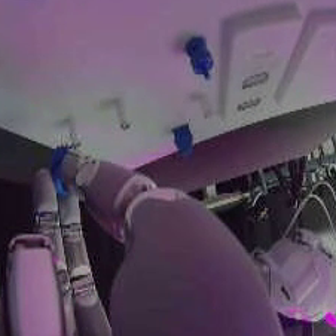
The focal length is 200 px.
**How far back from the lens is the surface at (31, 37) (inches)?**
Roughly 3.2 in

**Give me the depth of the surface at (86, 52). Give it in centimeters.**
Roughly 10.7 cm

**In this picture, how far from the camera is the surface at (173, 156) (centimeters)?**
Roughly 33.0 cm

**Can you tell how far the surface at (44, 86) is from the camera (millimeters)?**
Roughly 112 mm

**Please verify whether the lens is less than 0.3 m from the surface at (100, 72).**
Yes

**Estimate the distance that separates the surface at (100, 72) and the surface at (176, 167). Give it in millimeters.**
Roughly 273 mm

